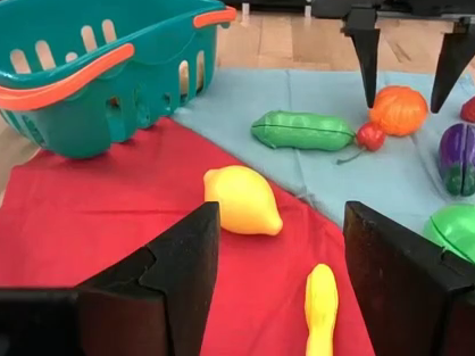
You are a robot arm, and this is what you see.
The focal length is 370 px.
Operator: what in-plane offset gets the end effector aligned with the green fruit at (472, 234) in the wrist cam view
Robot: 4.5 in to the right; 2.2 in down
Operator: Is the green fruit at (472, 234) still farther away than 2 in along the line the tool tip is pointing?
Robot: yes
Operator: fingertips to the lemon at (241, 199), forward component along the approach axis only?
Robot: 4.5 in
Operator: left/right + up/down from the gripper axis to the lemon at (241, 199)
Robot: 0.6 in to the left; 2.0 in down
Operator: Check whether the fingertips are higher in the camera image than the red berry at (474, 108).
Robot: no
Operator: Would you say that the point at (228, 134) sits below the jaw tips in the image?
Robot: no
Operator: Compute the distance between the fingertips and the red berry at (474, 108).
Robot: 13.2 in
